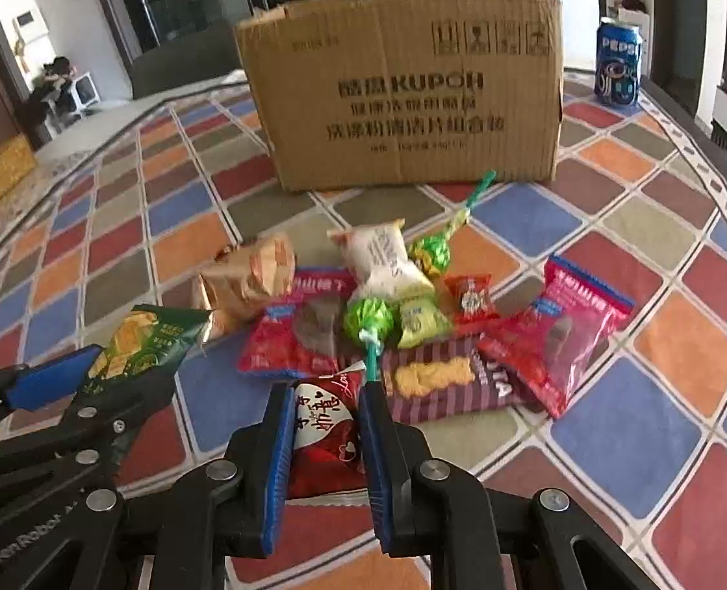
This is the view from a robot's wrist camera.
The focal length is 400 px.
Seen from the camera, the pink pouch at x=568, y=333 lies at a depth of 0.18 m.
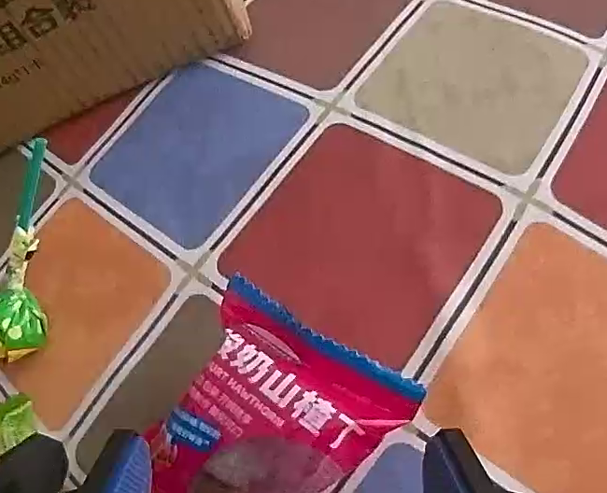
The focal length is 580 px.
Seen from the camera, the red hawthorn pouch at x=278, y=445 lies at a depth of 0.13 m.
